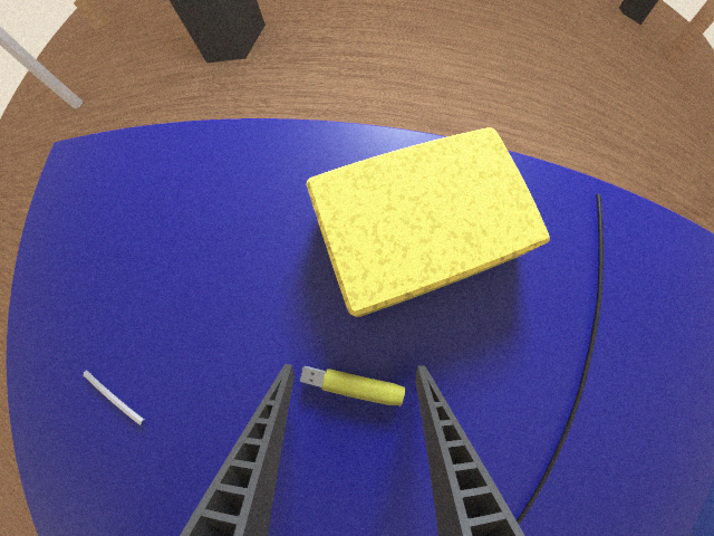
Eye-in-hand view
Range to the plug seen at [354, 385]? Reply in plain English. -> It's 14.2 cm away.
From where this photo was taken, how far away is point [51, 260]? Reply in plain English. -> Depth: 18.1 cm.
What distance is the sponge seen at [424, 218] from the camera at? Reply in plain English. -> Looks like 13.0 cm.
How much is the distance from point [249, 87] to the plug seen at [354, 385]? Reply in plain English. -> Somewhere around 124.6 cm.
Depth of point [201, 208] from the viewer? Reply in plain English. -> Around 17.8 cm.
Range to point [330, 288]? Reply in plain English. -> Maybe 16.4 cm.
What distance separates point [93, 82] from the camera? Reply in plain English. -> Roughly 116.5 cm from the viewpoint.
